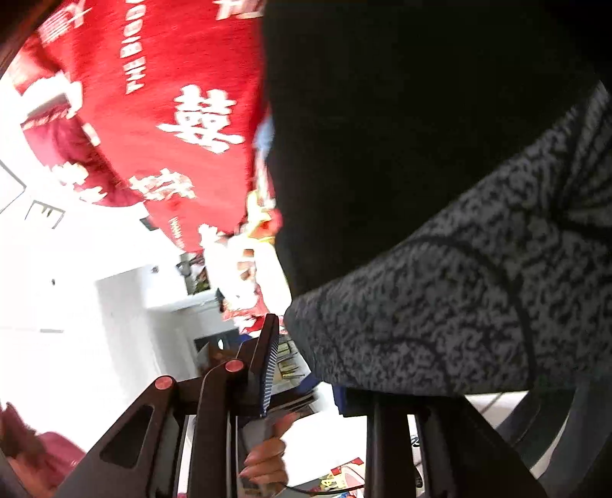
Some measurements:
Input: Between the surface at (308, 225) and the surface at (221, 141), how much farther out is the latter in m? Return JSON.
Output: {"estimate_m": 0.25}
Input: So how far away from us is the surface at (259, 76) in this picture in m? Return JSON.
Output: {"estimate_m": 0.33}
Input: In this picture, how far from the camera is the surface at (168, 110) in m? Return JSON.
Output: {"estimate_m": 0.38}
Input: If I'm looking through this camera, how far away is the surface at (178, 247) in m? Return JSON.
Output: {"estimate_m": 1.38}
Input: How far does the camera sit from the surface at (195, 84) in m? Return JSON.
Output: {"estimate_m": 0.33}
